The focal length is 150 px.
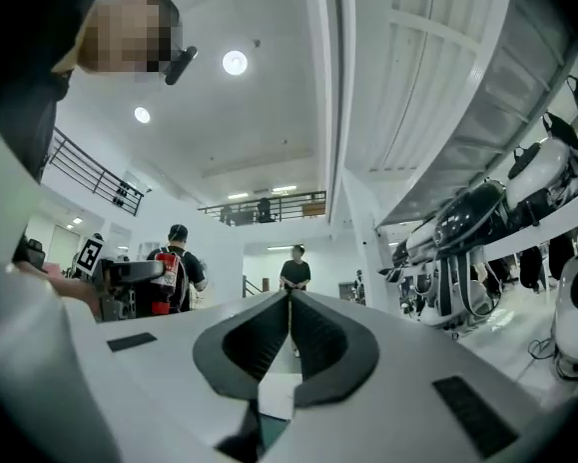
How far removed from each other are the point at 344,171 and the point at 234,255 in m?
2.213

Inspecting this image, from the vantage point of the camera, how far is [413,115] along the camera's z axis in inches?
41.40

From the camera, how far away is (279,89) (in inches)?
117.93

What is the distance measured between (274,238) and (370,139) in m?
3.757

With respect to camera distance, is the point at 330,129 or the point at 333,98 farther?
the point at 330,129

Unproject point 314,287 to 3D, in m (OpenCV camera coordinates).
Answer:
(0.825, 1.809, 4.719)

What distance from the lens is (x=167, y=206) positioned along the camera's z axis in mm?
3211

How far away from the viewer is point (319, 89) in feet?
8.162

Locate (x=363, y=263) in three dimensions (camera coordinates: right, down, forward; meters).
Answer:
(0.679, 0.301, 1.288)

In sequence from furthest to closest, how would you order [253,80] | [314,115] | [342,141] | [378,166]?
[314,115]
[253,80]
[378,166]
[342,141]

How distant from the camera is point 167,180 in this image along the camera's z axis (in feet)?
18.689

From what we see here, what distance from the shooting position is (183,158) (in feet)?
16.066

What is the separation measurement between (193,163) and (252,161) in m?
2.486

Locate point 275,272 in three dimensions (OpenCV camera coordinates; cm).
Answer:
(-46.5, 136.6, 497.1)

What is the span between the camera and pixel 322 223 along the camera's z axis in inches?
161.83

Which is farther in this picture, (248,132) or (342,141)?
(248,132)

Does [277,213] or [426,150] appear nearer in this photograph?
[426,150]

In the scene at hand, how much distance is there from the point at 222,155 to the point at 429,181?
6264mm

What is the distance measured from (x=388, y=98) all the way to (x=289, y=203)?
4012 mm

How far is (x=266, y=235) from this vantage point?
4675 millimetres

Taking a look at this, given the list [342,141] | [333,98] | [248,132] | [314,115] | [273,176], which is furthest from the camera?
[273,176]

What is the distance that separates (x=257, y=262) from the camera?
5.212 m

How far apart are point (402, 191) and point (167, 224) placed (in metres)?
4.125
